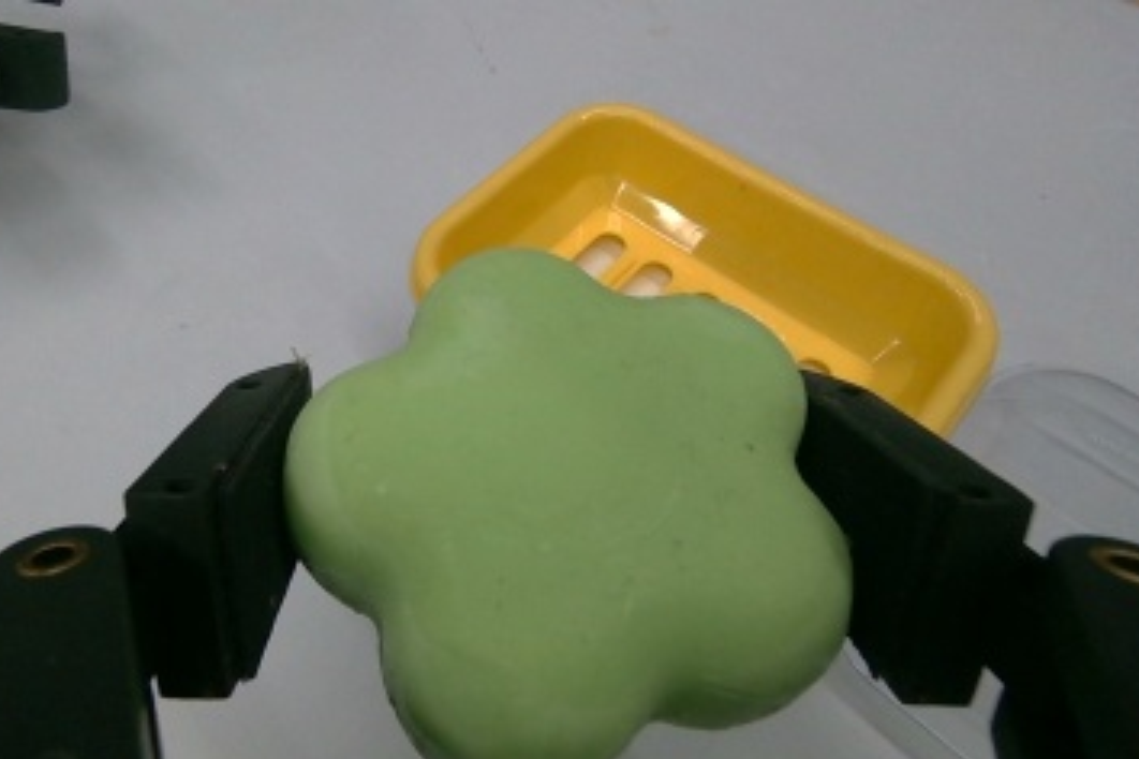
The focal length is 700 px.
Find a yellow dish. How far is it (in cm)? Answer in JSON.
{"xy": [619, 194], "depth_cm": 21.9}
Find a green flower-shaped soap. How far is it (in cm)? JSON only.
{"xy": [558, 512], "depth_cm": 6.9}
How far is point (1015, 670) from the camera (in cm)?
6.4
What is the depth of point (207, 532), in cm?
6.5
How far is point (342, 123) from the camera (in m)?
0.266
